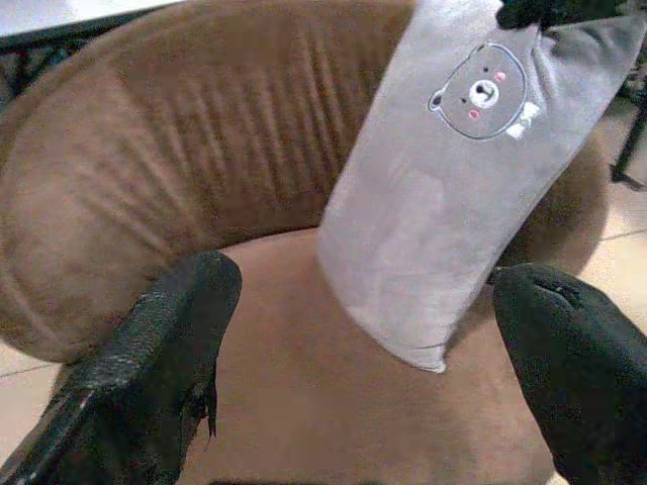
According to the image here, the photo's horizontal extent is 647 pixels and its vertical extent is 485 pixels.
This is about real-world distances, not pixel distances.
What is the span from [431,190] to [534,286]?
344mm

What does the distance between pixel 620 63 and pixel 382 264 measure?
0.285 m

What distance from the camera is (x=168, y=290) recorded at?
0.077 meters

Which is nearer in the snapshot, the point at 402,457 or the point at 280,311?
the point at 402,457

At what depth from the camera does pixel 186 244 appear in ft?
2.269

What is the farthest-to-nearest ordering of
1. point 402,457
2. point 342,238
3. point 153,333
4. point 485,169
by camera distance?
point 342,238
point 402,457
point 485,169
point 153,333

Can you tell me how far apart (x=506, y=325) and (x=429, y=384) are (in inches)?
17.37

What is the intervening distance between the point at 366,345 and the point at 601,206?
1.110ft

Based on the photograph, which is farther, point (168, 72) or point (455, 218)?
point (168, 72)

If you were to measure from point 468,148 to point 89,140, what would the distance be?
0.501 meters

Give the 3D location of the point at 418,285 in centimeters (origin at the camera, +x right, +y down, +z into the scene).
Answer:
(10.0, 4.7, 45.9)

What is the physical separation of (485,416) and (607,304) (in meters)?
0.462

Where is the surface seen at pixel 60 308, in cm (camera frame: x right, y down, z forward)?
(-35.4, 8.7, 53.8)

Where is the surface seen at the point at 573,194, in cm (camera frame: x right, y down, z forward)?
(30.1, -6.0, 50.0)

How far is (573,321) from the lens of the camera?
0.073 m

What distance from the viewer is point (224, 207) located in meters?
0.689

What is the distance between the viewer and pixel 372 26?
1.943ft

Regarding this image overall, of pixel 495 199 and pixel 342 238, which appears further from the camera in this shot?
pixel 342 238

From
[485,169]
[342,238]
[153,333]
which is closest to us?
[153,333]

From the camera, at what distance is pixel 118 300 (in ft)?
1.982

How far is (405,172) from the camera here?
1.431 feet

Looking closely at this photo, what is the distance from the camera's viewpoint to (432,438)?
1.516ft

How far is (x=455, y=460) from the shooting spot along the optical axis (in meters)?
0.448
